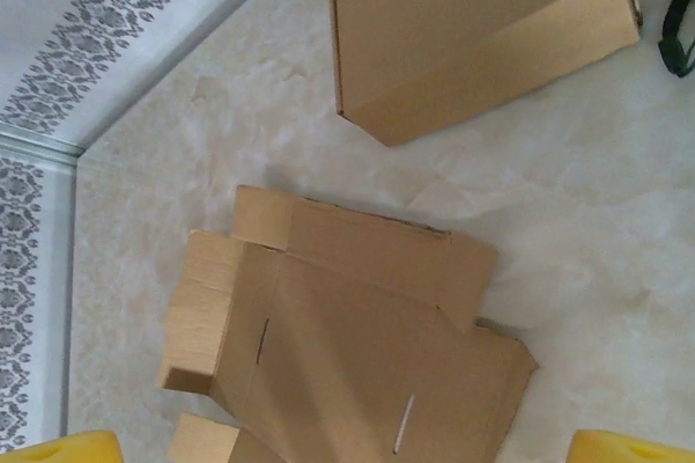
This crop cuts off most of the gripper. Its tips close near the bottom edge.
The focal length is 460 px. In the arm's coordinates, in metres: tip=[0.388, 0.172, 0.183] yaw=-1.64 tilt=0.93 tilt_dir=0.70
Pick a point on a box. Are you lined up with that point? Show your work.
Box: pixel (323, 322)
Going straight down, the gripper lands at: (583, 397)
Error right in the picture ≈ -0.172 m
Error up in the picture ≈ 0.046 m
Picture right, in the arm's axes = (cos(yaw), sin(yaw)) = (cos(-1.64), sin(-1.64)) = (-0.069, -0.998)
Picture up, in the arm's axes = (-sin(yaw), cos(yaw)) = (0.998, -0.069)
Move = error right × picture right + error up × picture up = -0.172 × (-0.069, -0.998) + 0.046 × (0.998, -0.069) = (0.058, 0.168) m
New position = tip + move = (0.388, 0.172) + (0.058, 0.168) = (0.446, 0.340) m
Distance to move = √(0.058² + 0.168²) = 0.178 m
Lined up (within 0.02 m)? 0.178 ≥ 0.02, so no
